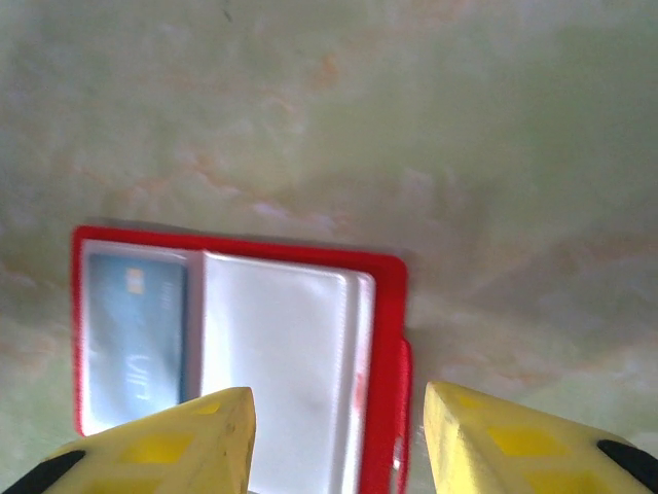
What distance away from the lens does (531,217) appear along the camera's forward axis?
0.131 meters

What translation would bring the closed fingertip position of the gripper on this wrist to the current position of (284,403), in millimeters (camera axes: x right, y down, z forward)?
(-21, 26, 68)

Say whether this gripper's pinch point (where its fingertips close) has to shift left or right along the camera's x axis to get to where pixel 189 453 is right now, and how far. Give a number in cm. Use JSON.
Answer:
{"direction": "left", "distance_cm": 2.5}

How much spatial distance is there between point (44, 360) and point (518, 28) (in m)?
0.266

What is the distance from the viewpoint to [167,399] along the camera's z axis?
17.5 cm

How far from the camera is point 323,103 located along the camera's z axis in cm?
15.2

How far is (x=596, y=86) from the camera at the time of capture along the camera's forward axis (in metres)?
0.123

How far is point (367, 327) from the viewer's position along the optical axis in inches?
5.81

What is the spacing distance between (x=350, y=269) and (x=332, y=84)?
69 millimetres

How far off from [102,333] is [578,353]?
195mm

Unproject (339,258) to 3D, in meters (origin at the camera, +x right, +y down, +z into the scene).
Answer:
(0.003, 0.004, 0.153)

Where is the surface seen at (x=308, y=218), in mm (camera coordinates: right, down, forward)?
(-9, -11, 157)

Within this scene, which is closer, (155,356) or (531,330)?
(531,330)

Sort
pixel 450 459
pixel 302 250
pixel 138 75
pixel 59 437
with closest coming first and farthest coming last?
pixel 450 459 → pixel 302 250 → pixel 138 75 → pixel 59 437

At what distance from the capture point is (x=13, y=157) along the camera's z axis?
208 millimetres

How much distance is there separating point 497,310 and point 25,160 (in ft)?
0.777

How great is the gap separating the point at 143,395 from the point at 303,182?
0.394ft

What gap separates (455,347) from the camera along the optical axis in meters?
0.143

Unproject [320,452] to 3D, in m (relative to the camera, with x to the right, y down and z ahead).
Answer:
(-0.005, 0.081, 0.158)

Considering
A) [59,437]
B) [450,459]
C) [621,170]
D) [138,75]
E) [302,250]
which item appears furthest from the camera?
[59,437]

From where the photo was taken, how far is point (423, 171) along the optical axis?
0.142 meters

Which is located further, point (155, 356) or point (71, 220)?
point (71, 220)

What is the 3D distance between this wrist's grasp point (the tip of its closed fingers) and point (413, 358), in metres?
0.062

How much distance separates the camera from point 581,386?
130 millimetres

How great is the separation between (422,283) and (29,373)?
8.62 inches

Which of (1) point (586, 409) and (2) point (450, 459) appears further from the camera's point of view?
(1) point (586, 409)

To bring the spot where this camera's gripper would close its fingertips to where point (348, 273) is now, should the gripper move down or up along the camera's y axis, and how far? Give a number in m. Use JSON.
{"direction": "up", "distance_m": 0.027}
